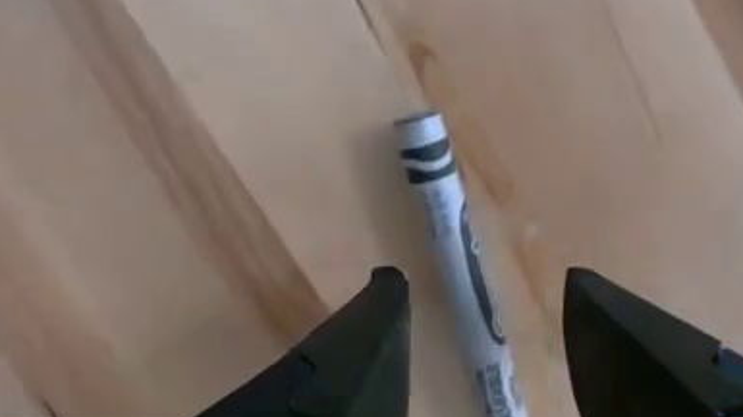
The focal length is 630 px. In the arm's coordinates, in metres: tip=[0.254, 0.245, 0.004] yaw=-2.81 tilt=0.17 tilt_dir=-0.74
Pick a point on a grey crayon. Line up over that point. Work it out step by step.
Grey crayon: pixel (469, 275)
Where the gripper would land: (496, 273)
Offset right in the picture ~ -0.005 m
Offset up in the picture ~ 0.001 m
Picture right, in the arm's axes = (cos(yaw), sin(yaw)) = (cos(-2.81), sin(-2.81)) = (-0.946, -0.326)
Picture up, in the arm's axes = (-sin(yaw), cos(yaw)) = (0.326, -0.946)
Move = offset right * picture right + offset up * picture up = -0.005 * (-0.946, -0.326) + 0.001 * (0.326, -0.946) = (0.005, 0.001) m
Goal = tip + move = (0.254, 0.245) + (0.005, 0.001) = (0.259, 0.246) m
Distance to move = sqrt(0.005**2 + 0.001**2) = 0.005 m
Already lined up (within 0.02 m)? 0.005 < 0.02, so yes
